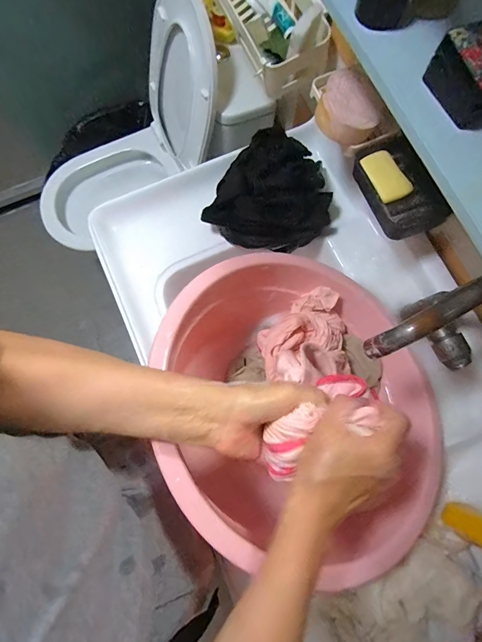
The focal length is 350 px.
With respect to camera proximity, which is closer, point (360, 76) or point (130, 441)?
point (130, 441)

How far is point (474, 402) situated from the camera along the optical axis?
20.93 inches

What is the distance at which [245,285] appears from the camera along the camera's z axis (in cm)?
53.0

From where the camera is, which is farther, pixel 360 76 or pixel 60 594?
pixel 360 76

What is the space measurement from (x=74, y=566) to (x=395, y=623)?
1.408ft

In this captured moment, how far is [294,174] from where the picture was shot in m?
0.561

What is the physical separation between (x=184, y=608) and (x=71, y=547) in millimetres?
221

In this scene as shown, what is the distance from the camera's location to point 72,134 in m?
1.284

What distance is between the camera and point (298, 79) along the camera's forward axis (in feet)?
2.011

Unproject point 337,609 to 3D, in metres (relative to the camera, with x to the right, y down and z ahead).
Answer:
(0.134, 0.401, 0.484)

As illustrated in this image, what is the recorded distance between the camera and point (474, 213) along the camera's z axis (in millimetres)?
337

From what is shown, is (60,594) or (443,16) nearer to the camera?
(60,594)

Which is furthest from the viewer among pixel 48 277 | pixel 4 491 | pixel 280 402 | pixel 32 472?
pixel 48 277

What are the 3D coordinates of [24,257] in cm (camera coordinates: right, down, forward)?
(-103.5, -30.4, 166.3)

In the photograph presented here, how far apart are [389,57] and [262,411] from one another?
39.3 cm

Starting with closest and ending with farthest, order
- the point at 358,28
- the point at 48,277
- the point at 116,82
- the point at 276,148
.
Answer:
1. the point at 358,28
2. the point at 276,148
3. the point at 116,82
4. the point at 48,277

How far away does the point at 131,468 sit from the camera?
1.283 ft

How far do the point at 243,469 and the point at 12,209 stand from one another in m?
1.539

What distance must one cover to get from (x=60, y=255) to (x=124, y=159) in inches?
30.60

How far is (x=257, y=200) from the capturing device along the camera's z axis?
1.851ft

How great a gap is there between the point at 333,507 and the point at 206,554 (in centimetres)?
21.9

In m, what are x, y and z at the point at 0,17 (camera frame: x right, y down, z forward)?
(-0.703, -0.888, 1.018)

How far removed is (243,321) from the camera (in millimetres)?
604
